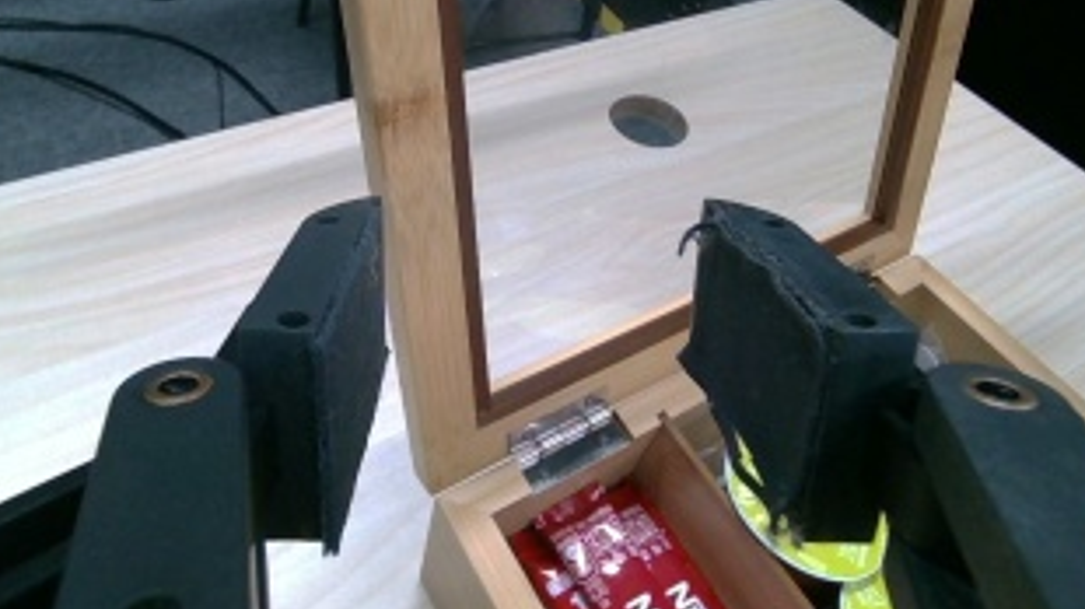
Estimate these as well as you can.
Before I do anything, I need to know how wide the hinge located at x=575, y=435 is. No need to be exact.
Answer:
Roughly 2 cm.
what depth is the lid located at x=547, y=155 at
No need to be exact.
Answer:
That's 21 cm.
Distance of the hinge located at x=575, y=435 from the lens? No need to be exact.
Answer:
Looks like 24 cm.
